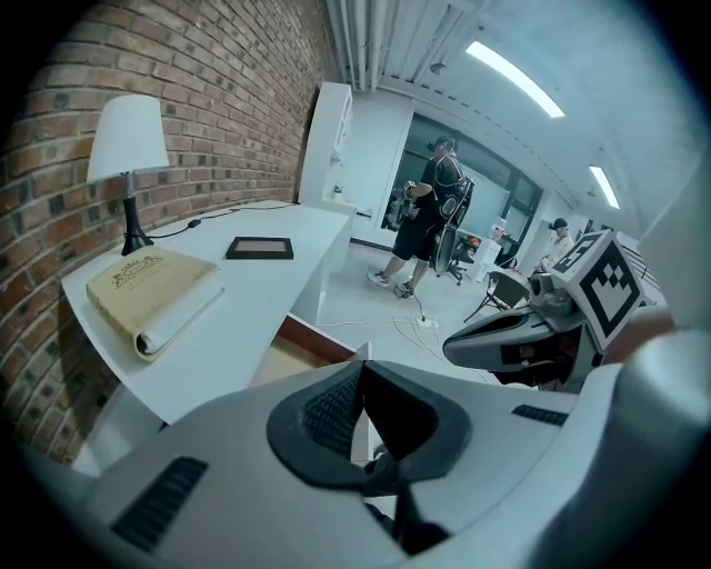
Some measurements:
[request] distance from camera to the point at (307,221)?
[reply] 73.0 centimeters
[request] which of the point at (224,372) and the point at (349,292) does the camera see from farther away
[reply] the point at (349,292)
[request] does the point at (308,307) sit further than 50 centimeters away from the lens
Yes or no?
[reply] yes
